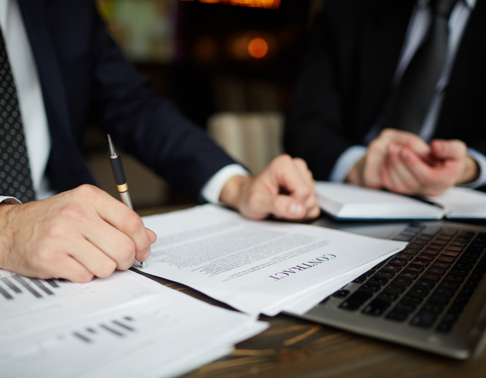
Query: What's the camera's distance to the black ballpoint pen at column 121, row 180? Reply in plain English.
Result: The camera is separated from the black ballpoint pen at column 121, row 180 by 35.8 centimetres.
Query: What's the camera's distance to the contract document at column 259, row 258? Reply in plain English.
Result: The camera is separated from the contract document at column 259, row 258 by 36.5 centimetres.
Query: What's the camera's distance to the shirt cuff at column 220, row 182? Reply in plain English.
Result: The camera is separated from the shirt cuff at column 220, row 182 by 56.9 centimetres.
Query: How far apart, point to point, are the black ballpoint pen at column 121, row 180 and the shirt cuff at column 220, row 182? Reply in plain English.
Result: Between the black ballpoint pen at column 121, row 180 and the shirt cuff at column 220, row 182, the distance is 22.3 centimetres.
